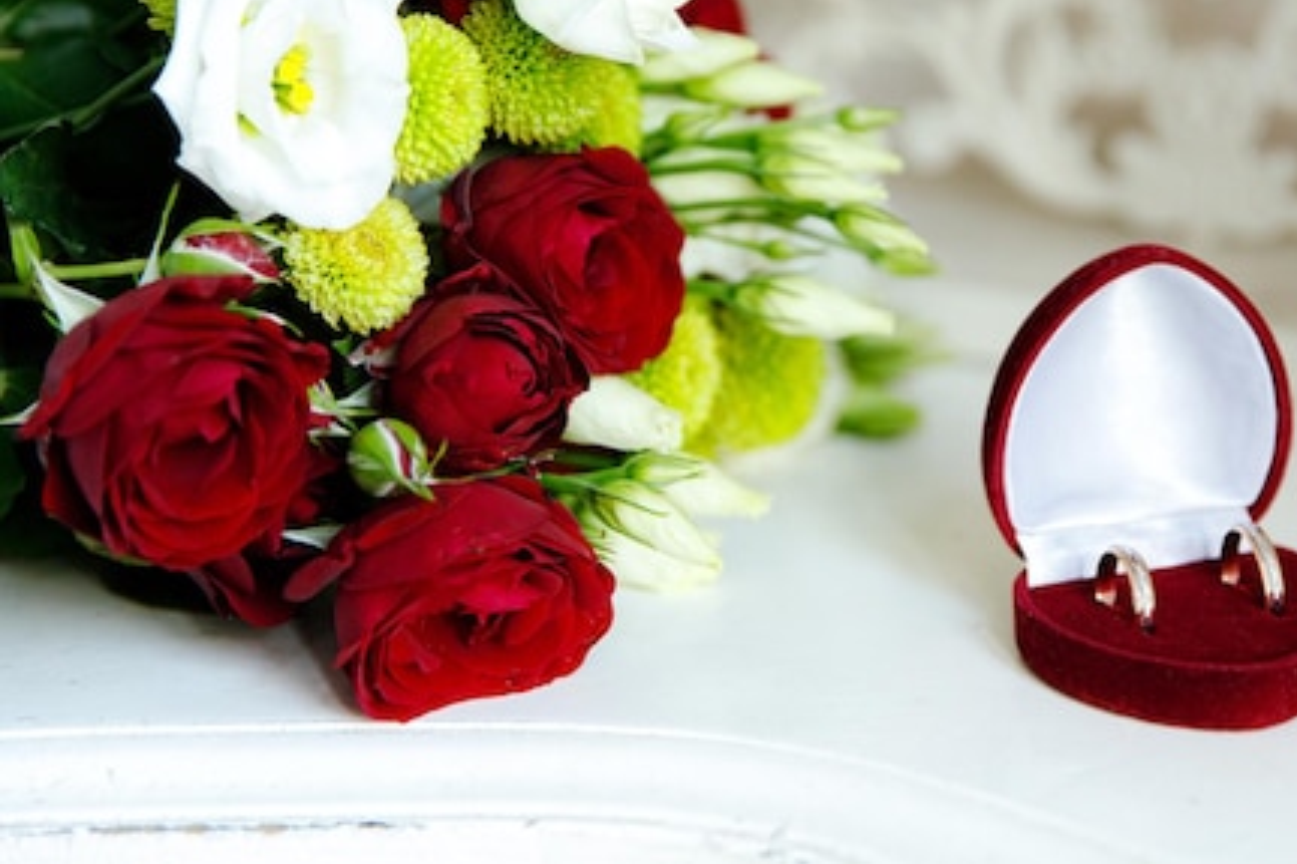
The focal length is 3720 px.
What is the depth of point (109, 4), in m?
0.655
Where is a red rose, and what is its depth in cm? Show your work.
Pixel: (461, 597)
Edge pixels: (296, 597), (606, 570)
Apparent span = sqrt((606 - 296)^2 + (597 - 570)^2) = 311 px
Real span ≈ 5.0 cm
Distance = focal length * real span / apparent span = 3720 * 5.0 / 311 = 59.8 cm
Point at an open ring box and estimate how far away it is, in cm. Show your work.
Pixel: (1157, 498)
Edge pixels: (1096, 263), (1217, 727)
Apparent span = sqrt((1217 - 1096)^2 + (727 - 263)^2) = 480 px
Real span ≈ 8.2 cm
Distance = focal length * real span / apparent span = 3720 * 8.2 / 480 = 63.5 cm
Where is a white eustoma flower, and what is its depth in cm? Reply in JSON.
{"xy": [284, 70], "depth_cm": 59.3}
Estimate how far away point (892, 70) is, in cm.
89.0
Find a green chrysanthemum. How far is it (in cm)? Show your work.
Pixel: (546, 82)
Edge pixels: (464, 22), (627, 146)
Apparent span = sqrt((627 - 464)^2 + (146 - 22)^2) = 205 px
Real span ≈ 3.4 cm
Distance = focal length * real span / apparent span = 3720 * 3.4 / 205 = 61.7 cm
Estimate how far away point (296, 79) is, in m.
0.592
